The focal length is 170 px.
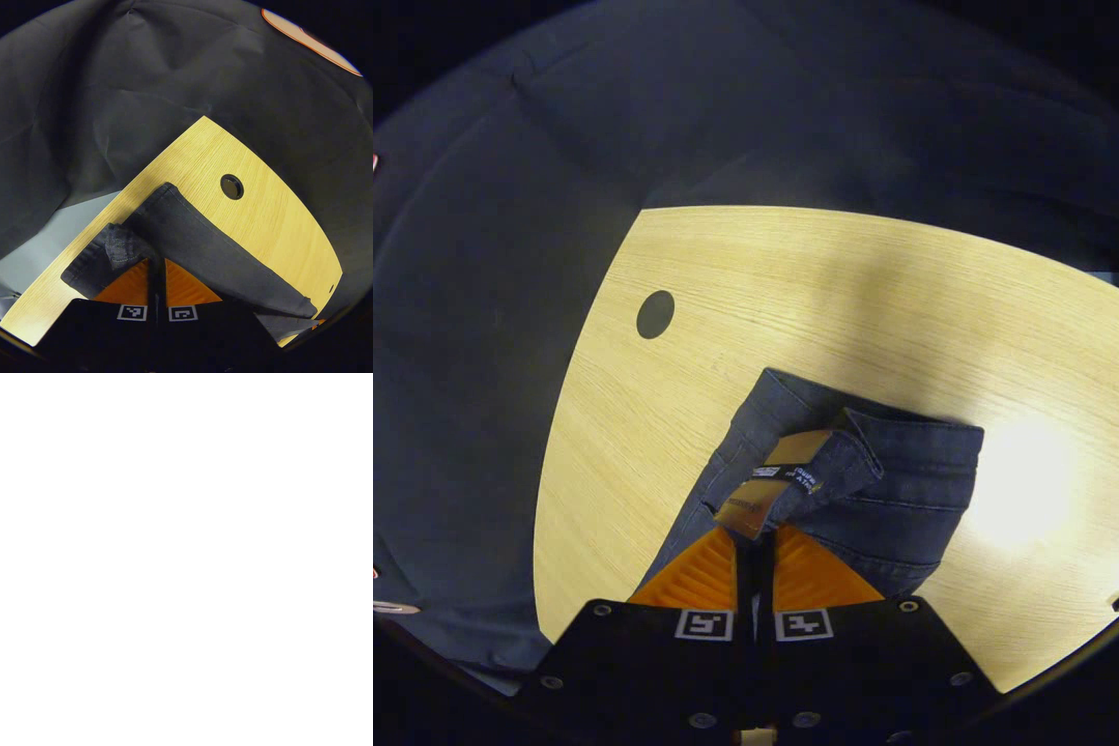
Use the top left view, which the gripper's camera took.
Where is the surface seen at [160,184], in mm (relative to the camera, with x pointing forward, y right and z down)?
(246, -39, -2)

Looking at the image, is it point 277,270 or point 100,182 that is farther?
point 100,182

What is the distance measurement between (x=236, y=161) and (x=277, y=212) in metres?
0.154

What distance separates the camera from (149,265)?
0.411 feet

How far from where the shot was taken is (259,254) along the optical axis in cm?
26.6

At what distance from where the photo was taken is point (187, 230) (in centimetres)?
22.8

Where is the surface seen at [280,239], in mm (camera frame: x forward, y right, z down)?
(301, 209, 124)

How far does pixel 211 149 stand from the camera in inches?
12.74

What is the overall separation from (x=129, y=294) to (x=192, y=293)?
1.54 inches

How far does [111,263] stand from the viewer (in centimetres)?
16.1

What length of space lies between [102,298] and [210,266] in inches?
7.28

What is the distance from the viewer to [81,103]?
355mm

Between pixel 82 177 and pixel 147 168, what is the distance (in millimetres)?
605

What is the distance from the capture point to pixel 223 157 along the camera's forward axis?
12.89 inches

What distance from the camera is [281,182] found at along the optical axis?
37.6cm

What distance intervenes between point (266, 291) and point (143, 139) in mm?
590

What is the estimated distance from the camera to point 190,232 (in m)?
0.229

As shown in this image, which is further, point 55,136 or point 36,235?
point 36,235

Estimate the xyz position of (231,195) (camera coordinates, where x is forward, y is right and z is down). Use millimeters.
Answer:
(293, 82, 17)

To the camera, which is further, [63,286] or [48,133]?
[48,133]

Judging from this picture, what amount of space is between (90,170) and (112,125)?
311mm

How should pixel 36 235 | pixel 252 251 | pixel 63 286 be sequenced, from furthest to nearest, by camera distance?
pixel 36 235, pixel 252 251, pixel 63 286

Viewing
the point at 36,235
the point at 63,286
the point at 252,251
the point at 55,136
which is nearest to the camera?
the point at 63,286
